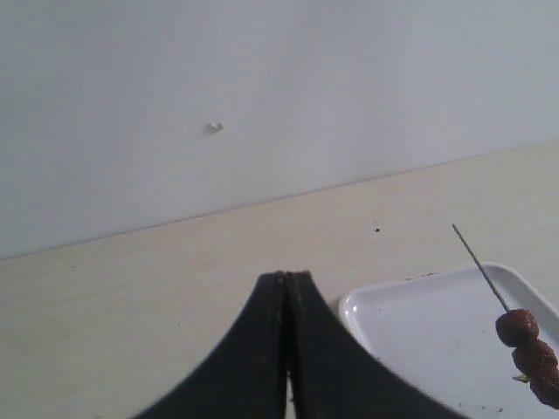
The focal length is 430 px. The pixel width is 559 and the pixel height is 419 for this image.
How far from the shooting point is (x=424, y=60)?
569 mm

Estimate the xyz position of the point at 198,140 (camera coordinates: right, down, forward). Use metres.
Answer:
(-0.099, -0.062, 0.533)

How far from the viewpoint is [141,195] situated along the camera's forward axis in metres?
0.551

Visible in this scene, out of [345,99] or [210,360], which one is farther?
[345,99]

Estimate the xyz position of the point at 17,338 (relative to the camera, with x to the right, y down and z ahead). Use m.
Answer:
(-0.258, 0.147, 0.429)

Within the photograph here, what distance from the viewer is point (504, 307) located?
1.389ft

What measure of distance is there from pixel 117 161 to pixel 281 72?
224 mm

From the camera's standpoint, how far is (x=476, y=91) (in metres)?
0.623

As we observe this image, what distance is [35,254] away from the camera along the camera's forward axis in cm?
54.2

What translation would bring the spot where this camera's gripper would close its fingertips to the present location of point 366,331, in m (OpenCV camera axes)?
(0.082, 0.102, 0.290)

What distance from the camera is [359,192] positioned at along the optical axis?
0.623 m

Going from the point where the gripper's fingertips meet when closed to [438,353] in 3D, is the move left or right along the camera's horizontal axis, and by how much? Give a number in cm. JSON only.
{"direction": "right", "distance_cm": 14.1}

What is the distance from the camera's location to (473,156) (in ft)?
2.268

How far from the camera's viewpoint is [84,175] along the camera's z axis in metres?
0.514

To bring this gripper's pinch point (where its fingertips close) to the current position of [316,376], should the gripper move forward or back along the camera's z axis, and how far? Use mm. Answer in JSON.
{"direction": "back", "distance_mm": 51}

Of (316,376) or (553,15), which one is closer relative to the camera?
(316,376)

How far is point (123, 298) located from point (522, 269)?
43.4 centimetres

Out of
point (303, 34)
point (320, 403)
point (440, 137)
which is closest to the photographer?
point (320, 403)

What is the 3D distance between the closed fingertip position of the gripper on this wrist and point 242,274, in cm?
37.6

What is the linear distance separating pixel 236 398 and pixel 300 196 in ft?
1.833

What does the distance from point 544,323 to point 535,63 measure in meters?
0.400

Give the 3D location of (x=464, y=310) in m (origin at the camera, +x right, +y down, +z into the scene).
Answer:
(0.183, 0.119, 0.426)

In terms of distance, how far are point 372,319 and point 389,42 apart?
337 mm

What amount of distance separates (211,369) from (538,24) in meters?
0.687

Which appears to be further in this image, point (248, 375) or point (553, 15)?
point (553, 15)

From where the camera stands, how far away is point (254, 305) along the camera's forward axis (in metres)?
0.096

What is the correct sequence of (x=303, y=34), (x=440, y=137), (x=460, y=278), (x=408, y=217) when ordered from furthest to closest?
(x=440, y=137) > (x=408, y=217) > (x=303, y=34) > (x=460, y=278)
